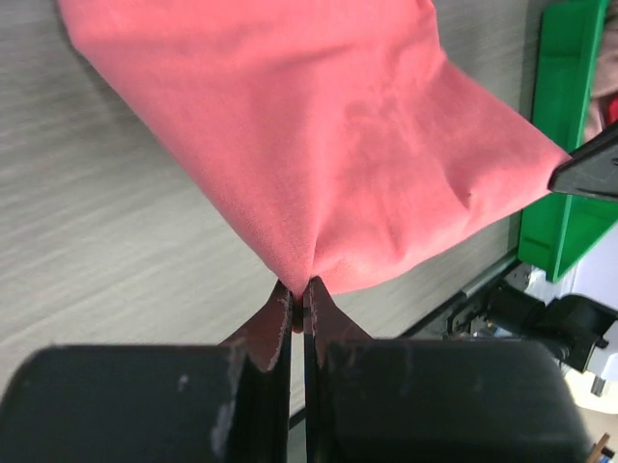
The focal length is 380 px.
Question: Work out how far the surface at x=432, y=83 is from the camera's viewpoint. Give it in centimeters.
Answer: 28.3 centimeters.

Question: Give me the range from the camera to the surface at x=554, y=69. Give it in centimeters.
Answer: 41.5 centimeters.

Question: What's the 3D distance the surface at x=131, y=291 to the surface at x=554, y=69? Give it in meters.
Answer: 0.476 meters.

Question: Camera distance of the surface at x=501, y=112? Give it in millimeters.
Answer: 257 millimeters.

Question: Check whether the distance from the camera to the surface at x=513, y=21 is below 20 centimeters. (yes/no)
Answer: No.

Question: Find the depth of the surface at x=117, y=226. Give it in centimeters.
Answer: 23.0 centimeters.

